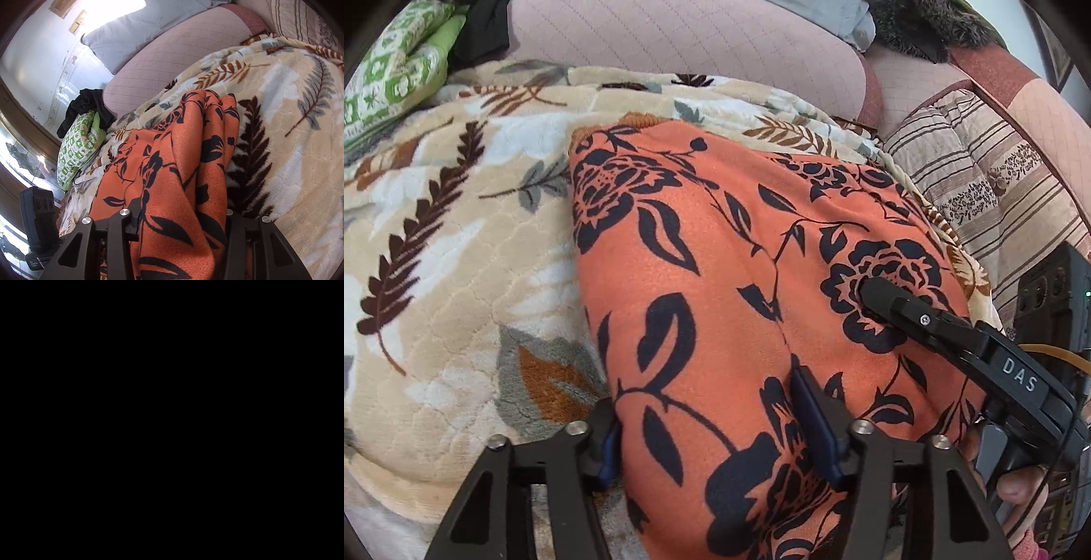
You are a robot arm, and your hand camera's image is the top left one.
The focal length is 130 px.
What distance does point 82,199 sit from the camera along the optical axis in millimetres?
384

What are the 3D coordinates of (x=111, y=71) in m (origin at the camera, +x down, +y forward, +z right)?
(-0.370, 0.482, -0.293)

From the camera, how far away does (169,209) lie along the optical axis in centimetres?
6.1

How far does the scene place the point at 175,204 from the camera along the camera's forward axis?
6.2cm

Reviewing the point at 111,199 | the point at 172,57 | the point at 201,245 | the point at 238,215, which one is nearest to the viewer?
the point at 201,245

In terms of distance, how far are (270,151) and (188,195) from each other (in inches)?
4.22

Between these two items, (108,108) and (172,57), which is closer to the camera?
(172,57)

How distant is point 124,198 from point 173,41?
0.444 metres

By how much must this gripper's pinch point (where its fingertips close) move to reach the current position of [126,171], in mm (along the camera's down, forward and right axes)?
(-7, 51, -70)

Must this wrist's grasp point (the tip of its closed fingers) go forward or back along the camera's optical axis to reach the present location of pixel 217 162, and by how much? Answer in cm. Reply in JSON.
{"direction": "back", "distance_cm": 4.4}

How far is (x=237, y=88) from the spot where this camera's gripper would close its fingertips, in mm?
190

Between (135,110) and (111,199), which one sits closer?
(111,199)

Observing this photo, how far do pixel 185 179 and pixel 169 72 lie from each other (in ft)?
1.298

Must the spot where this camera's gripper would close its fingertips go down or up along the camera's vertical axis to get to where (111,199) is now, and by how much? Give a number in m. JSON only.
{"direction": "down", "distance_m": 0.027}

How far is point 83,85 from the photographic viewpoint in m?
0.654

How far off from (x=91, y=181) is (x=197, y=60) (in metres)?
0.552

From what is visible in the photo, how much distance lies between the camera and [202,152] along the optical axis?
9.0 cm

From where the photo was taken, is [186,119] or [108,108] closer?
[186,119]

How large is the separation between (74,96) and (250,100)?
105.9 centimetres

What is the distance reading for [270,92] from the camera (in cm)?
14.0

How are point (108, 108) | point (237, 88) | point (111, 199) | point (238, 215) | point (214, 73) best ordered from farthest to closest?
point (108, 108), point (214, 73), point (237, 88), point (111, 199), point (238, 215)

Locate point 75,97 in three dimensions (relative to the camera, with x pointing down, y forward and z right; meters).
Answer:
(-0.399, 0.709, -0.725)

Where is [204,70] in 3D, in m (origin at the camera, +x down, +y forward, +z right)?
(-0.226, 0.313, 0.085)

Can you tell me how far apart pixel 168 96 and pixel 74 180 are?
2.248 ft

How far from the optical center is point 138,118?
1.301ft

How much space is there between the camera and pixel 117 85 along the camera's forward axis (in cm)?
43.7

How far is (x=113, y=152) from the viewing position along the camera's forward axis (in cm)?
37.2
